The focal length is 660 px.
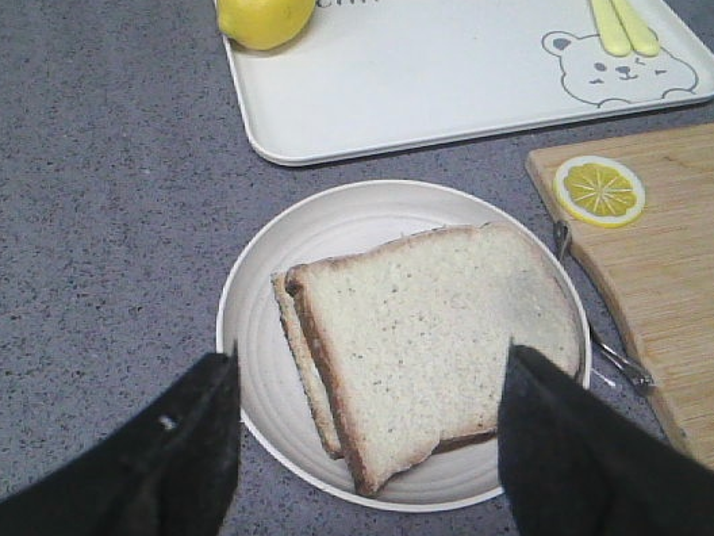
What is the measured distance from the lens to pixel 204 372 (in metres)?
0.104

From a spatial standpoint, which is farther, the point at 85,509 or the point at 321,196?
the point at 321,196

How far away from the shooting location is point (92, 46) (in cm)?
51.2

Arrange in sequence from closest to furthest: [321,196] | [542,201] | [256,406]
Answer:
1. [256,406]
2. [321,196]
3. [542,201]

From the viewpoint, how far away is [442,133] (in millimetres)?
461

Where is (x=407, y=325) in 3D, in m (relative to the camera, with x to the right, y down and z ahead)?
(0.025, 0.029, 0.332)

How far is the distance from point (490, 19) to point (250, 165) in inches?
9.99

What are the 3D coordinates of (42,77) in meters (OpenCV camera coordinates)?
(-0.231, -0.140, 0.489)

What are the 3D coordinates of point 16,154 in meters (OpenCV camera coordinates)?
(-0.226, -0.075, 0.445)

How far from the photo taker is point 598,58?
52.9cm

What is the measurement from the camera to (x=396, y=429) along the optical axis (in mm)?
314

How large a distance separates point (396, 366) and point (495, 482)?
72mm

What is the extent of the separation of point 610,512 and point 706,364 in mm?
330

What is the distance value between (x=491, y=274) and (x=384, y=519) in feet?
0.437

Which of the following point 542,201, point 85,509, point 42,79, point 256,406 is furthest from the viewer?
point 42,79

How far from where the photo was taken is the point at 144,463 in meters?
0.080

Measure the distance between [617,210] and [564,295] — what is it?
0.088 metres

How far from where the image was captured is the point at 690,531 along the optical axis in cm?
6.6

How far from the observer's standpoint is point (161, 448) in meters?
0.083

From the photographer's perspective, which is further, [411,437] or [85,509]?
[411,437]

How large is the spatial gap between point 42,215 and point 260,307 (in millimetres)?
155

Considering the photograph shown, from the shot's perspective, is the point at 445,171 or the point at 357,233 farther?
the point at 445,171

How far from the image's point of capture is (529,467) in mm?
103
